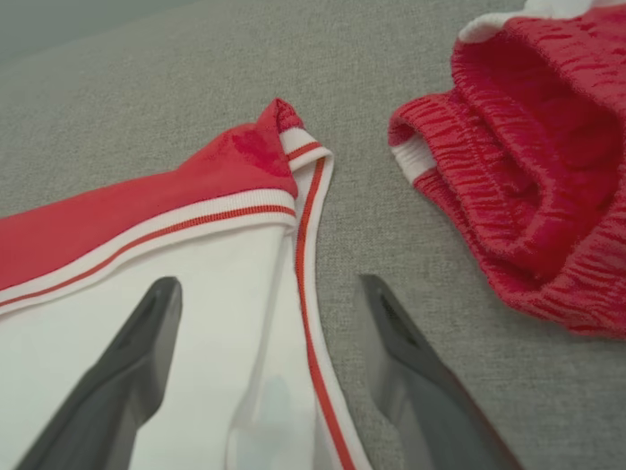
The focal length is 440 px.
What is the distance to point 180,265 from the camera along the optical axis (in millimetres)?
171

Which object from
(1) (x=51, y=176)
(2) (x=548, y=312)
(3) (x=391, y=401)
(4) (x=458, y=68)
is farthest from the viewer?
(1) (x=51, y=176)

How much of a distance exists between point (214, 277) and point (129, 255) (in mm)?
41

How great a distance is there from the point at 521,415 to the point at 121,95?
0.897 feet

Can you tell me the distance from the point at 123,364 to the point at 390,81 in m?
0.183

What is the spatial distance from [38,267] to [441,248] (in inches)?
6.78

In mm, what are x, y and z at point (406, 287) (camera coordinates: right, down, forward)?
(31, 18, 155)

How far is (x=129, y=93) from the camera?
27.4 centimetres

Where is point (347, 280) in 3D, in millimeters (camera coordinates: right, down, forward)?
(12, 17, 162)

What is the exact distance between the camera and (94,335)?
0.166 m

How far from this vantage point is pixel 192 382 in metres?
0.145

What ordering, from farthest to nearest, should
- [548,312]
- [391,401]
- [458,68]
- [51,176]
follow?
[51,176] > [458,68] > [548,312] > [391,401]

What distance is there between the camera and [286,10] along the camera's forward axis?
0.279 metres

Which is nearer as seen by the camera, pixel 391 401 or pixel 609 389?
pixel 391 401

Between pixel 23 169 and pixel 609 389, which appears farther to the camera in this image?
pixel 23 169

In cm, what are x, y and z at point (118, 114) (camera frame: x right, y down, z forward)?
(-12.1, -7.5, 26.3)

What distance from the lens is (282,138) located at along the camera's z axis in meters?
0.193

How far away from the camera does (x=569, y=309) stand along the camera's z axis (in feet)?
0.387

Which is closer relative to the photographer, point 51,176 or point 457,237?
point 457,237

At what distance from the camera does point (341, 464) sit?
0.127 m

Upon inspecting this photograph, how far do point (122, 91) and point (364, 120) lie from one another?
0.560 ft

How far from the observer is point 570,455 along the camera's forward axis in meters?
0.118

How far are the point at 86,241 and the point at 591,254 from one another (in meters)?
0.184
